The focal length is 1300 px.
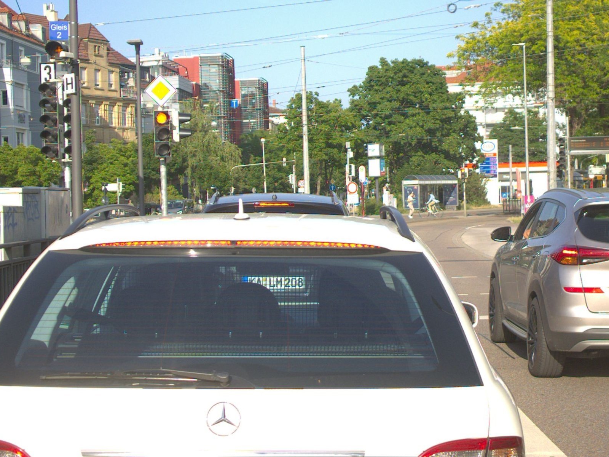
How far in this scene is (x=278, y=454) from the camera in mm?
3311

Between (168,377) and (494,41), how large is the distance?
2681 inches

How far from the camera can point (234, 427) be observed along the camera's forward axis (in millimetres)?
3276

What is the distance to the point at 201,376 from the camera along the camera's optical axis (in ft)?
11.0

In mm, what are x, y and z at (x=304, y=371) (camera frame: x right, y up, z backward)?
(1, -388, -3575)

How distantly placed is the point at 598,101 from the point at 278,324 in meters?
69.9

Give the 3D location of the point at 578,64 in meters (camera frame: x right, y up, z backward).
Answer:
(14.37, 8.52, -68.06)

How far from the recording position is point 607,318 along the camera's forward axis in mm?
10420

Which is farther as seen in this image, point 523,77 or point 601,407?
point 523,77

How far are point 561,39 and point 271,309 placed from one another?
6457 cm

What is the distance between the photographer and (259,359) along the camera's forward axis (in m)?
3.35

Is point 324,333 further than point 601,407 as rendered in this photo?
No

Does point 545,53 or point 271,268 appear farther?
point 545,53

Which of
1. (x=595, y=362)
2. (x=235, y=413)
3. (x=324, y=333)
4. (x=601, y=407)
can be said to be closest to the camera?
(x=235, y=413)

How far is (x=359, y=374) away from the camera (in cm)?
340

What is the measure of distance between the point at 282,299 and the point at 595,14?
67420mm

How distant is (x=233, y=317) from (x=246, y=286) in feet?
0.29

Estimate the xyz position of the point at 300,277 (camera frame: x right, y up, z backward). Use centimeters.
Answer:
(-1, -13, -353)

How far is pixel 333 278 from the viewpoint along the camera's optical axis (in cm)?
356

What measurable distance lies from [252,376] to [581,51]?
6607cm

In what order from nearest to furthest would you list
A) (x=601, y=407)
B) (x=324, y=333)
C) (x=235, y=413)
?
(x=235, y=413) → (x=324, y=333) → (x=601, y=407)

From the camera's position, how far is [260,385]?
336 cm

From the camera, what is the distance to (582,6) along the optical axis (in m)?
68.2
